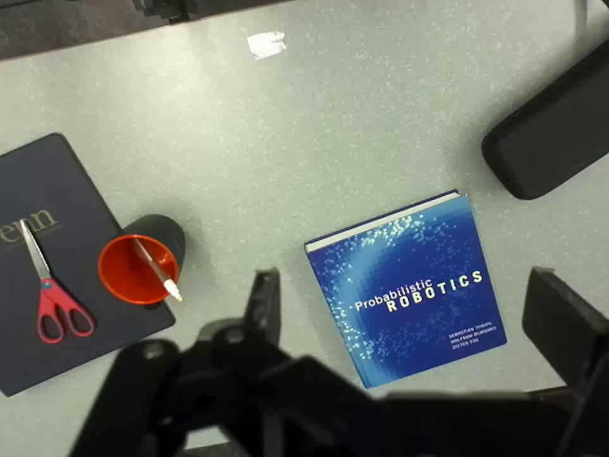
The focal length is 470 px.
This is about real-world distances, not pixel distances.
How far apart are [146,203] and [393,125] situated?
0.32m

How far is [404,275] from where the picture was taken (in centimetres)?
59.3

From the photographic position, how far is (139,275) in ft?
1.92

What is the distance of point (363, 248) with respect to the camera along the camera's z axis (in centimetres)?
58.1

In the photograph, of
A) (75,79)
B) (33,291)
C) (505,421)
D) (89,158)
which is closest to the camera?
(505,421)

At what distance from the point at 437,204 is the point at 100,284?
44.7cm

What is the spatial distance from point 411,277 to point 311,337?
0.18 m

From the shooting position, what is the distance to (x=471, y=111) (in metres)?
0.55

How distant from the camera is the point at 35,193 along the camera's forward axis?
1.878ft

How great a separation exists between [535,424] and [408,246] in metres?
0.50

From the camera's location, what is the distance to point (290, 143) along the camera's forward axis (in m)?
0.56

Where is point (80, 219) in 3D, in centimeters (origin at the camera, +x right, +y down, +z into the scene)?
(-28.1, -1.1, 58.9)

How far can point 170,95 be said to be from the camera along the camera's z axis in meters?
0.54

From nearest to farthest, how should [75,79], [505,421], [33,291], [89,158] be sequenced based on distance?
[505,421] < [75,79] < [89,158] < [33,291]

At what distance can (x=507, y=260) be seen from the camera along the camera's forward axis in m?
0.64

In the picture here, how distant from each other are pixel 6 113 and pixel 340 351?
53.0 cm

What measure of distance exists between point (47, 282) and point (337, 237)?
1.235 feet

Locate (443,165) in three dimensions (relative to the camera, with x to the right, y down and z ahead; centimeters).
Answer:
(17.3, -7.9, 57.8)

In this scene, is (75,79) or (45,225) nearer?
(75,79)

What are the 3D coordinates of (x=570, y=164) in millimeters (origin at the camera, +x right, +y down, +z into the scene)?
(307, -74, 533)

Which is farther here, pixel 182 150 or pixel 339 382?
pixel 182 150

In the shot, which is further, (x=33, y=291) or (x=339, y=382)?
(x=33, y=291)

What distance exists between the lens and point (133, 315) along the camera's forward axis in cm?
64.3
